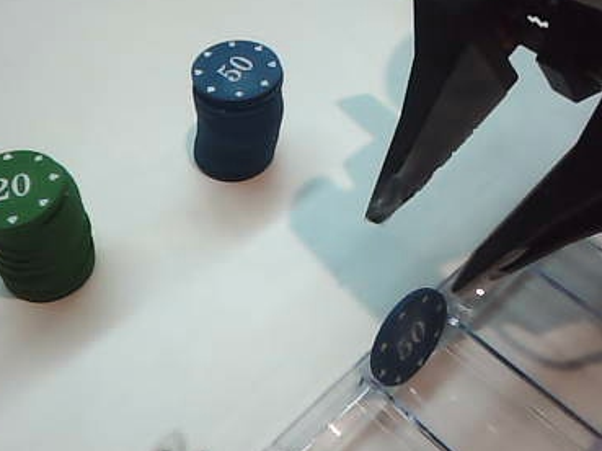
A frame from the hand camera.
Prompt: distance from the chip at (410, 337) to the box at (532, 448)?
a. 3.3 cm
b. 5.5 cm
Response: b

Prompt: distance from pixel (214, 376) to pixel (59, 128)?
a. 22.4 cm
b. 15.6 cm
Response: b

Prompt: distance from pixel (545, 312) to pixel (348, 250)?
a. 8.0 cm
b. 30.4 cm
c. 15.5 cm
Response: a

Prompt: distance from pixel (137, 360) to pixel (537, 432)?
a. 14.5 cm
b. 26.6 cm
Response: a

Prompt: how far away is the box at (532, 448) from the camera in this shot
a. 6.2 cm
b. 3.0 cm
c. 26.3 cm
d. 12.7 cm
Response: c

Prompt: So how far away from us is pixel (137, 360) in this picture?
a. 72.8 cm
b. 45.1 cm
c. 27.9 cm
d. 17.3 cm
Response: c

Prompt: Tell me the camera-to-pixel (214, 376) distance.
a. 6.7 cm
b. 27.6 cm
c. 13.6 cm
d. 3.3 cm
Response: b

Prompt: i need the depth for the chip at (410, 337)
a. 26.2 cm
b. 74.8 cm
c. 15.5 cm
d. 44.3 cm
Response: a

